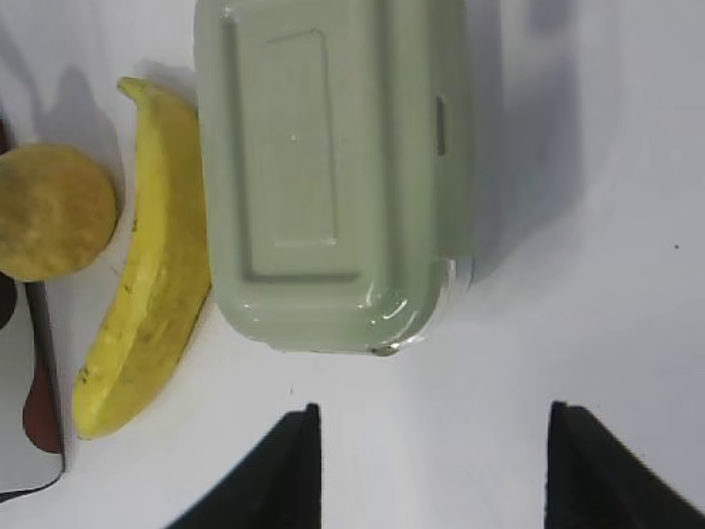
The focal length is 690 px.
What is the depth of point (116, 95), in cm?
37.2
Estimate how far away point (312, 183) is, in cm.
23.4
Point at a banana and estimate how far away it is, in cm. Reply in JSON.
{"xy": [152, 269], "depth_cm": 31.4}
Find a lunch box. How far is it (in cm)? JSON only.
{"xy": [331, 163], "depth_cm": 22.9}
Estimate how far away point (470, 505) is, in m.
0.29
